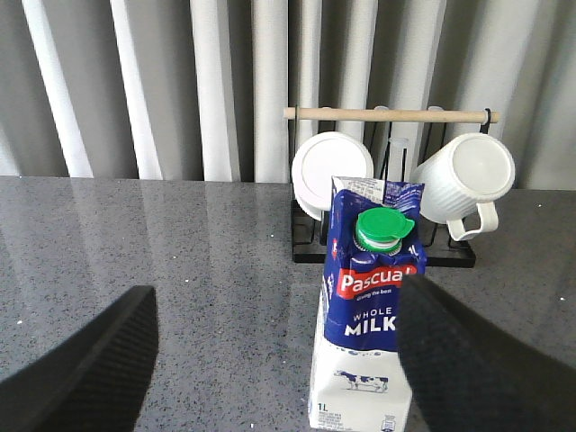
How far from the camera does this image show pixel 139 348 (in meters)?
0.096

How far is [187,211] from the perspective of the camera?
63.9cm

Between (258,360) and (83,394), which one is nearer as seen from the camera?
(83,394)

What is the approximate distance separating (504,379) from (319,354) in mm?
272

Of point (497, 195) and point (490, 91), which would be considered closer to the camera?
point (497, 195)

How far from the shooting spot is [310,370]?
0.413 metres

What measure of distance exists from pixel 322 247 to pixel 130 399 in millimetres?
470

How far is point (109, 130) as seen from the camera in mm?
700

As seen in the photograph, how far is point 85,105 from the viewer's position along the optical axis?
665 mm

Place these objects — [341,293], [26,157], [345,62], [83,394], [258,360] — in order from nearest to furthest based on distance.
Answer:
[83,394] < [341,293] < [258,360] < [345,62] < [26,157]

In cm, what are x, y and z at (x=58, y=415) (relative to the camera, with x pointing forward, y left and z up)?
(6.5, 3.4, -3.2)

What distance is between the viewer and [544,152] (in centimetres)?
69.8

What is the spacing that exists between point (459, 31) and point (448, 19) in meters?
0.026

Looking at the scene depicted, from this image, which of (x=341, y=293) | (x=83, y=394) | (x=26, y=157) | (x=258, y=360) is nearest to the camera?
(x=83, y=394)

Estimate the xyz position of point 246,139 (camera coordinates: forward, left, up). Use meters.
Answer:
(0.700, 0.067, 0.091)

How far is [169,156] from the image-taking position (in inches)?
27.62

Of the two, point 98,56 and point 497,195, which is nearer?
point 497,195

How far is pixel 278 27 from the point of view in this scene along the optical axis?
0.583 metres

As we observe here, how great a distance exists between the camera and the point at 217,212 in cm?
63.8

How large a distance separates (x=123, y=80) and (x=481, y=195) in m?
0.502

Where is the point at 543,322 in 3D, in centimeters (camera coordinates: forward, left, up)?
(47.0, -26.9, -13.4)

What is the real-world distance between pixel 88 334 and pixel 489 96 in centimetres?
66.2

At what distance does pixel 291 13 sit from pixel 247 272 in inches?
13.44
